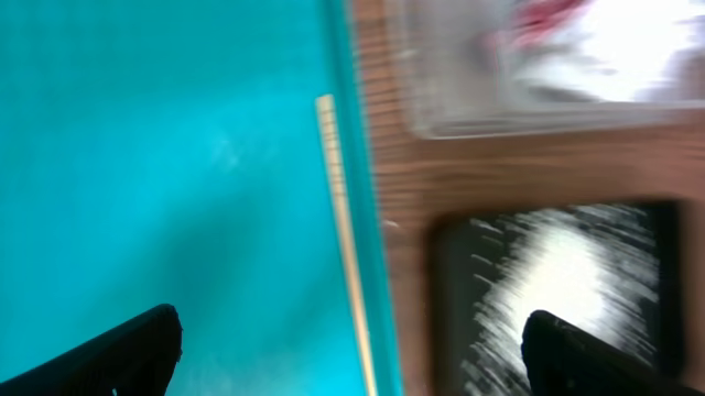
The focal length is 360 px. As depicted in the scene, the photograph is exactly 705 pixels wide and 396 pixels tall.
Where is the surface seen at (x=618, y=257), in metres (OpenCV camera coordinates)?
(0.274, 0.062, 0.366)

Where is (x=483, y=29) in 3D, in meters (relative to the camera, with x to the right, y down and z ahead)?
(0.114, -0.149, 0.312)

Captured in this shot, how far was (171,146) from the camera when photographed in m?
0.234

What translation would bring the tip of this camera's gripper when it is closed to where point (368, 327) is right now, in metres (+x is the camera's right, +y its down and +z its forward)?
(0.012, 0.066, 0.182)

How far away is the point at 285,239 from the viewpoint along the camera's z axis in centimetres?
25.9

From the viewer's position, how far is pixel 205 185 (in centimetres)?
24.1

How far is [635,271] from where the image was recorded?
1.230 feet

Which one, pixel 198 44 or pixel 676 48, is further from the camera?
pixel 676 48

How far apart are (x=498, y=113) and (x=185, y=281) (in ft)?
0.942

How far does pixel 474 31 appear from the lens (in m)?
0.310

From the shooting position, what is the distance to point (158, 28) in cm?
23.1

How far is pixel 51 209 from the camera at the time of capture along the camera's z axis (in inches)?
8.40

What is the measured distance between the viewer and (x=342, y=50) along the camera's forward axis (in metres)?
0.262

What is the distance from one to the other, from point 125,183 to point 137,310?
8.2cm

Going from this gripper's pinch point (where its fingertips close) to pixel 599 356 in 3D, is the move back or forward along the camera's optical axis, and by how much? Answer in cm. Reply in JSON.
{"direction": "back", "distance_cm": 2.6}

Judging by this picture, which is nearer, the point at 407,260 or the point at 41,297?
the point at 41,297

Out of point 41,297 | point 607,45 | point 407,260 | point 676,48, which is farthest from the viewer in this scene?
point 676,48

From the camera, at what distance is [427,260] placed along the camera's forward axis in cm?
29.8

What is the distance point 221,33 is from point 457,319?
28.8 cm

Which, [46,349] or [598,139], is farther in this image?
[598,139]

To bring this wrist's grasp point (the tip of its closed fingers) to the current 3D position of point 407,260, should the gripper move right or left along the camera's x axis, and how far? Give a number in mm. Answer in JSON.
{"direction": "right", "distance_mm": 44}

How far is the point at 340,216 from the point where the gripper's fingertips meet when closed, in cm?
17.5

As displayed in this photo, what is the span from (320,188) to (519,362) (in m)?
0.245

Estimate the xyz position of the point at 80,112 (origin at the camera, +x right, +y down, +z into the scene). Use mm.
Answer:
(-168, -53, 218)

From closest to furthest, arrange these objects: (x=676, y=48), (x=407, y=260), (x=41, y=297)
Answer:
1. (x=41, y=297)
2. (x=407, y=260)
3. (x=676, y=48)

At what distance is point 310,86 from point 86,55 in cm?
14.0

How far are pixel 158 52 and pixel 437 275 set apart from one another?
0.866 ft
